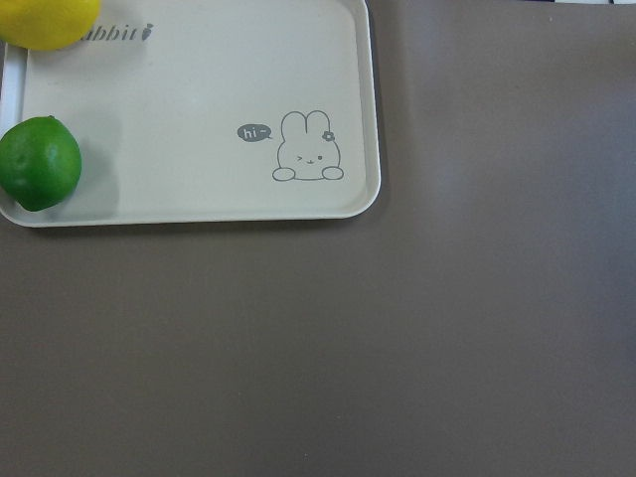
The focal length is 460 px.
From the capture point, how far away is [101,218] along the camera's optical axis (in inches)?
14.56

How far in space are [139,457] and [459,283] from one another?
282 millimetres

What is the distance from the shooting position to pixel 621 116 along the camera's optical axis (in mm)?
419

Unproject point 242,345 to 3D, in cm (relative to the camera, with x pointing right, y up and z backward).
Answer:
(-5.9, -8.1, -36.2)

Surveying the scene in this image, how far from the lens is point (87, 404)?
34.6 cm

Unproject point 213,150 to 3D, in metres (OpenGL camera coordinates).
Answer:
(-0.088, 0.076, -0.388)

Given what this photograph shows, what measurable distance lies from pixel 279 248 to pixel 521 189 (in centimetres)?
21.4

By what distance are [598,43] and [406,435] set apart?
15.57 inches

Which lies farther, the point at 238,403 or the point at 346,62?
the point at 346,62

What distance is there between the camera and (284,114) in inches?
15.67

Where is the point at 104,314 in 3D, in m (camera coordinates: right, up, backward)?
(-0.166, -0.057, -0.359)

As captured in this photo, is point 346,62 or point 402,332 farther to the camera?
point 346,62

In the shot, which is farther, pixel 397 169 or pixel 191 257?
pixel 397 169

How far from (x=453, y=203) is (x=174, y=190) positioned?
23.4 cm

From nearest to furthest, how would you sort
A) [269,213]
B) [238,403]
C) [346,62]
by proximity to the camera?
1. [238,403]
2. [269,213]
3. [346,62]

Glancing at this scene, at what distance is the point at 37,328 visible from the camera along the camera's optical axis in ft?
1.160

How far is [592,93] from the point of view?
16.58 inches

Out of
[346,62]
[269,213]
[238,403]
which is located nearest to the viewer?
[238,403]

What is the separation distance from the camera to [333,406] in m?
0.358

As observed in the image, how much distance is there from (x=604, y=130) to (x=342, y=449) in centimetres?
35.8

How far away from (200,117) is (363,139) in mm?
140

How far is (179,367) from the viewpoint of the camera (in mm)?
356

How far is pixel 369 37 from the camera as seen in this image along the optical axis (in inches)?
16.25
